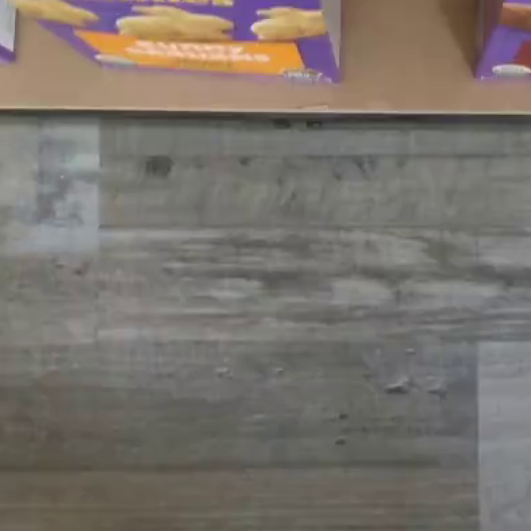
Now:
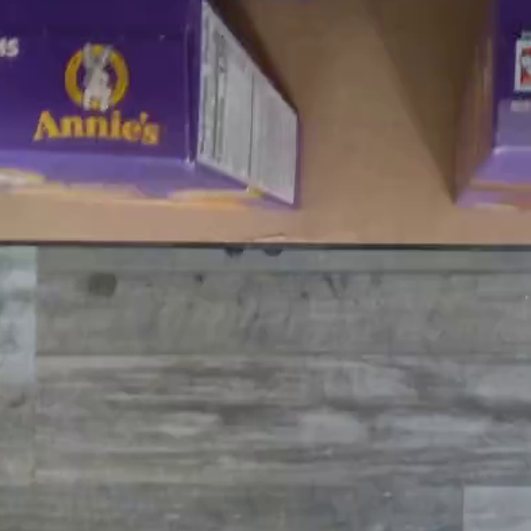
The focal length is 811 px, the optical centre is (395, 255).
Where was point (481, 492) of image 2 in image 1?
[493, 347]
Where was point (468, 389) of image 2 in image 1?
[481, 258]
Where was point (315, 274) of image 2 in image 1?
[347, 159]
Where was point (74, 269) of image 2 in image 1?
[134, 153]
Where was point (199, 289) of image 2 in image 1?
[244, 172]
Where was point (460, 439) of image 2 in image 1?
[474, 302]
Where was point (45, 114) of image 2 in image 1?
out of view
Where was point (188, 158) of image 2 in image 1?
out of view
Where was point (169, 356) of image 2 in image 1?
[218, 229]
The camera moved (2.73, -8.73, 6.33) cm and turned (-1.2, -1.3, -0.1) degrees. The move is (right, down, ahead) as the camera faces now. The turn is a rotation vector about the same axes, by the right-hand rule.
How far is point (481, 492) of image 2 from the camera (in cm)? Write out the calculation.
In image 1: (493, 347)
Lens distortion: small
Without the rotation = (493, 347) rotated by (1.2, 1.3, 0.1) degrees = (511, 330)
Parallax in y = 330 - 492 = -162 px
Pixels from centre = 330 - 255 = 75 px
Depth = (focal length * move down - pixels from centre * move ahead) / parallax = (811 * (-8.73) - 75 * 6.33) / (-162) = (-7080.03 - 474.75) / (-162) = -7554.78 / (-162) = 46.6 cm
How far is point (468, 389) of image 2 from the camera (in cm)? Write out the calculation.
In image 1: (481, 258)
Lens distortion: small
Without the rotation = (481, 258) rotated by (1.2, 1.3, 0.1) degrees = (500, 241)
Parallax in y = 241 - 389 = -148 px
Pixels from centre = 241 - 255 = -14 px
Depth = (focal length * move down - pixels from centre * move ahead) / parallax = (811 * (-8.73) - (-14) * 6.33) / (-148) = (-7080.03 - (-88.62)) / (-148) = -6991.41 / (-148) = 47.2 cm
